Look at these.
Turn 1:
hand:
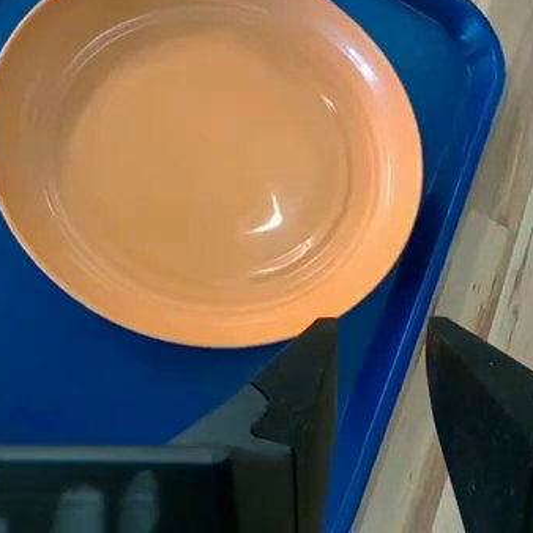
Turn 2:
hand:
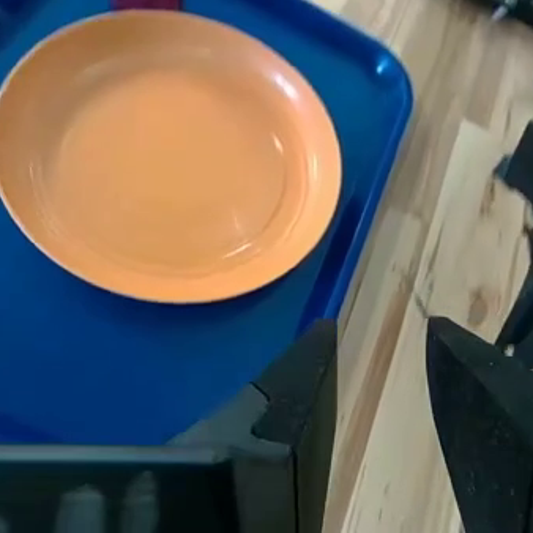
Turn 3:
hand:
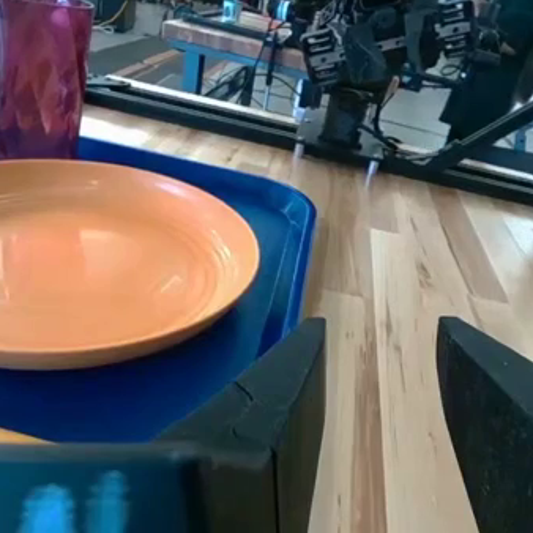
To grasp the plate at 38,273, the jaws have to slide left.
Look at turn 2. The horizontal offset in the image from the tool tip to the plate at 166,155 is 15 cm to the left.
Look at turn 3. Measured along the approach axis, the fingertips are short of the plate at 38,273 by 22 cm.
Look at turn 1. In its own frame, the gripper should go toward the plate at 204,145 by 10 cm to the left and 1 cm up.
